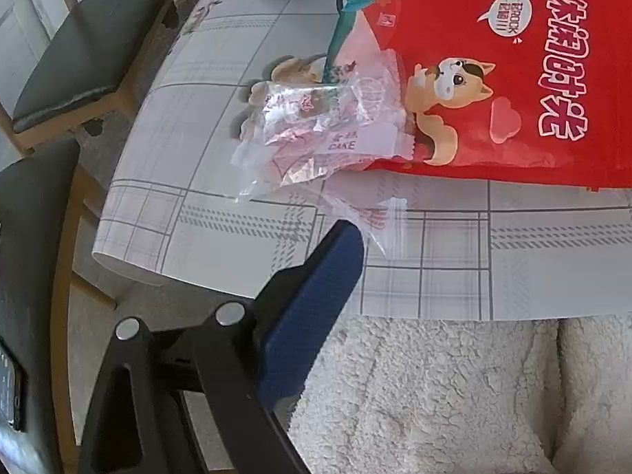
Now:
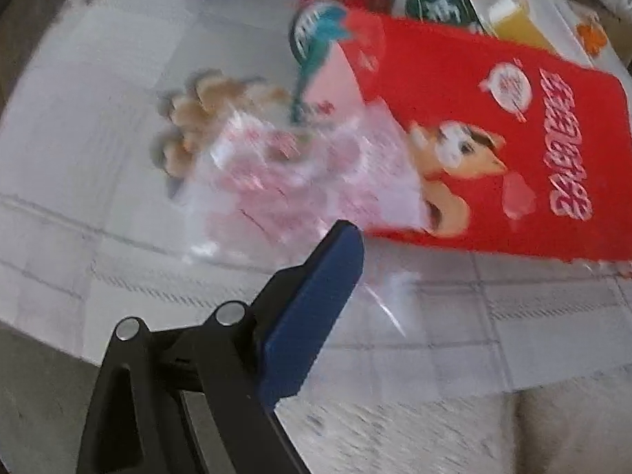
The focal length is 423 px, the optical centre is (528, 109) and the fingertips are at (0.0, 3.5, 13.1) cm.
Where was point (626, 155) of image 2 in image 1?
out of view
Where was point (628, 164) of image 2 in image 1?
out of view
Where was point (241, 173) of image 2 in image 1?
[277, 131]
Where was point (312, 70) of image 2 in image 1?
[341, 38]
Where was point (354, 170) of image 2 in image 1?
[354, 114]
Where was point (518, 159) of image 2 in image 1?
[508, 84]
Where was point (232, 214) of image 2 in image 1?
[267, 163]
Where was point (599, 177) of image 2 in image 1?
[601, 92]
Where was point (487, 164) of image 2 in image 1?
[477, 92]
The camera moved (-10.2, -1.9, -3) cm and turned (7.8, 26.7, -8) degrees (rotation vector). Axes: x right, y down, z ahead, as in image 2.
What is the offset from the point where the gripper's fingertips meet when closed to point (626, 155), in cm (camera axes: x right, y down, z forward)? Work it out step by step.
Same point in image 1: out of view, so can't triangulate
Depth ≈ 25.4 cm
Right of the camera ≈ 6.1 cm
Down from the camera ≈ 2.8 cm
From the fingertips = (right, down, depth) - fingertips = (6.1, 2.8, 25.4) - (0.0, 3.5, 13.1) = (6.1, -0.7, 12.3) cm
Between the fingers? no
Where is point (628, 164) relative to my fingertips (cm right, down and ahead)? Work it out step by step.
Same point in image 1: out of view, so can't triangulate
Depth ≈ 25.2 cm
Right of the camera = (x - centre x) · depth / focal length = (628 - 528) · 25.2 / 423 = 6.0 cm
Down from the camera = (y - centre y) · depth / focal length = (164 - 109) · 25.2 / 423 = 3.3 cm
From the fingertips = (right, down, depth) - fingertips = (6.0, 3.3, 25.2) - (0.0, 3.5, 13.1) = (6.0, -0.2, 12.1) cm
Between the fingers? no
